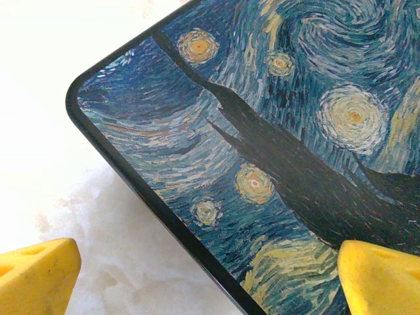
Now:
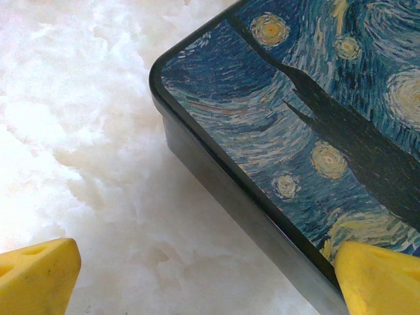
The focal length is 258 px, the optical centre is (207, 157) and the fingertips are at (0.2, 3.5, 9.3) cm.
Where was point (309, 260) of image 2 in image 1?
[229, 294]
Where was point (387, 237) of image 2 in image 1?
[315, 265]
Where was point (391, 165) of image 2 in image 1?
[322, 187]
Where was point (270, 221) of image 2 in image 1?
[187, 251]
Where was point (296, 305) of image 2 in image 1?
out of view
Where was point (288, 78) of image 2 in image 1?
[214, 97]
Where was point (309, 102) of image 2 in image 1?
[236, 121]
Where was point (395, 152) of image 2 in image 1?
[326, 173]
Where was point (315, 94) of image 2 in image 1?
[243, 113]
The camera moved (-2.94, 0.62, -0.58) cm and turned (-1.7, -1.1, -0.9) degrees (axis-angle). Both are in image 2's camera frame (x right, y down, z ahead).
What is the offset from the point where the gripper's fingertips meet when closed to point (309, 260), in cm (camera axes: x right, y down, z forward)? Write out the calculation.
Same point in image 1: (229, 294)
Lens distortion: small
With the camera's turn undone = (229, 294) rotated by (1.7, 1.1, 0.9) degrees = (232, 285)
Parallax in x = 232 - 309 = -77 px
Pixels from centre = 232 - 207 = 25 px
Depth = (focal length * move right - pixels from centre * move ahead) / parallax = (258 * (-2.94) - 25 * (-0.58)) / (-77) = (-758.52 - (-14.5)) / (-77) = -744.02 / (-77) = 9.7 cm
Right of the camera = (x - centre x) * depth / focal length = (309 - 207) * 9.7 / 258 = 3.8 cm
Down from the camera = (y - centre y) * depth / focal length = (260 - 157) * 9.7 / 258 = 3.9 cm
From the fingertips = (right, down, depth) - fingertips = (3.8, 3.9, 9.7) - (0.2, 3.5, 9.3) = (3.6, 0.4, 0.4) cm
Would closing now pinch that exact spot? maybe
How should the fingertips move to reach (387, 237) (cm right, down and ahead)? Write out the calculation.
Same point in image 1: (315, 265)
Lens distortion: small
With the camera's turn undone = (315, 265) rotated by (1.7, 1.1, 0.9) degrees = (318, 259)
Parallax in x = 318 - 387 = -69 px
Pixels from centre = 318 - 207 = 111 px
Depth = (focal length * move right - pixels from centre * move ahead) / parallax = (258 * (-2.94) - 111 * (-0.58)) / (-69) = (-758.52 - (-64.38)) / (-69) = -694.14 / (-69) = 10.1 cm
Right of the camera = (x - centre x) * depth / focal length = (387 - 207) * 10.1 / 258 = 7.0 cm
Down from the camera = (y - centre y) * depth / focal length = (237 - 157) * 10.1 / 258 = 3.1 cm
From the fingertips = (right, down, depth) - fingertips = (7.0, 3.1, 10.1) - (0.2, 3.5, 9.3) = (6.8, -0.4, 0.8) cm
Would closing now pinch that exact spot? no
